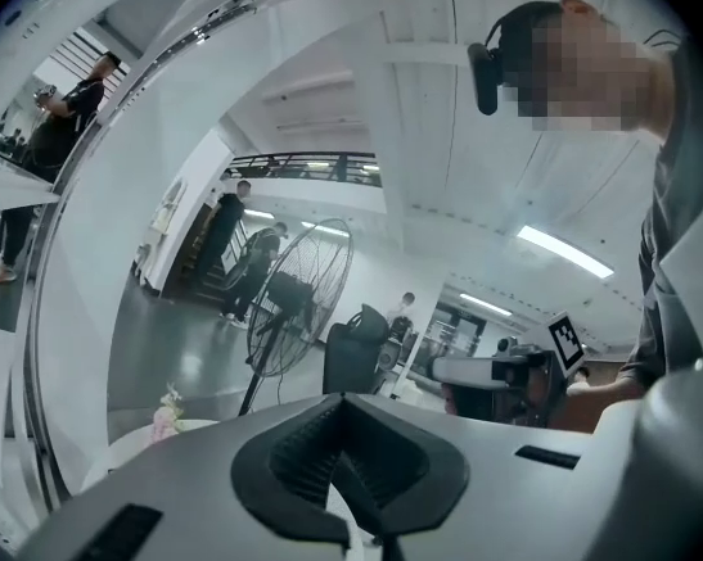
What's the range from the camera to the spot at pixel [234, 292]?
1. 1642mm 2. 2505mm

2. 2505mm

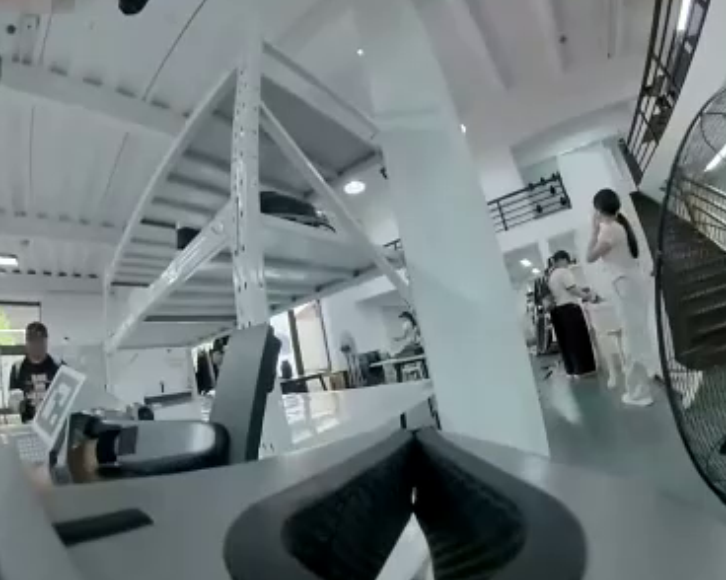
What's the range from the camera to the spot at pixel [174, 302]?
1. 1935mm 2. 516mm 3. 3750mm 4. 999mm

4. 999mm

